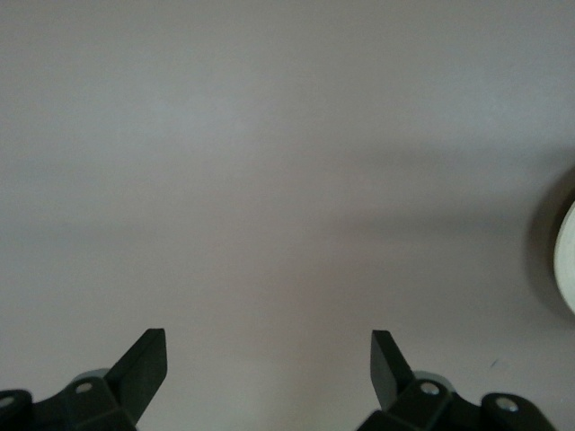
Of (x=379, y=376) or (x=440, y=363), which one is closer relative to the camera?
(x=379, y=376)

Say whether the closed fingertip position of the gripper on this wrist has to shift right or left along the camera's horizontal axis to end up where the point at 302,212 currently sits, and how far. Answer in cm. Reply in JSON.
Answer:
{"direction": "right", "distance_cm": 2.9}

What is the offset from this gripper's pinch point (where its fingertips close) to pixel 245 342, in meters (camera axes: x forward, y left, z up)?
(0.431, 0.066, -0.149)

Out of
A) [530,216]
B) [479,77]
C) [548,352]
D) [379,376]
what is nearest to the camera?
[379,376]

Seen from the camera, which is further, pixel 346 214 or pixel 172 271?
pixel 172 271

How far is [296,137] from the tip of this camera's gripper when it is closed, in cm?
39.6

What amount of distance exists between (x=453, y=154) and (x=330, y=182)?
185 mm

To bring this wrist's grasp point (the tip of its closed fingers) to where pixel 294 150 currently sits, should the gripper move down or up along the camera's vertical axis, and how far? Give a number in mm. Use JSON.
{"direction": "up", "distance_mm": 165}

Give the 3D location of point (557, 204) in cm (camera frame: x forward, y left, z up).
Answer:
(52.0, -40.2, 2.3)

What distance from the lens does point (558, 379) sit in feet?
1.916

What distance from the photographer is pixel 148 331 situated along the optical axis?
0.147 m

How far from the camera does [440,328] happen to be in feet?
1.880

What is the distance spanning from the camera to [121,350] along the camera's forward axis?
611mm

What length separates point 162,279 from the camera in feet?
1.892

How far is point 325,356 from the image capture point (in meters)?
0.595

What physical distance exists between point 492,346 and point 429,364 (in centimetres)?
10.8

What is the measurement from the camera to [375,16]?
1.556ft

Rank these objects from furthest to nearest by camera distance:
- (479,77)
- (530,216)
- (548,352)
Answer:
(548,352), (530,216), (479,77)

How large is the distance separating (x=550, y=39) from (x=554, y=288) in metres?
0.370

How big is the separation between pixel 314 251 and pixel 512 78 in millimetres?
376

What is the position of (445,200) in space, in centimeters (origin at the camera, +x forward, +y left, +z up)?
(52.6, -23.5, 2.8)

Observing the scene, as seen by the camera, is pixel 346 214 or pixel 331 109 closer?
pixel 331 109

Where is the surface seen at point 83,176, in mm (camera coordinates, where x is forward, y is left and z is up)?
(544, 326, 68)

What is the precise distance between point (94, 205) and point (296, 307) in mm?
365

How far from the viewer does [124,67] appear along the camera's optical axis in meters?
0.505

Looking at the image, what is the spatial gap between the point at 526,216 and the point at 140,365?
579 millimetres

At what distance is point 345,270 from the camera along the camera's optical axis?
55.8 centimetres
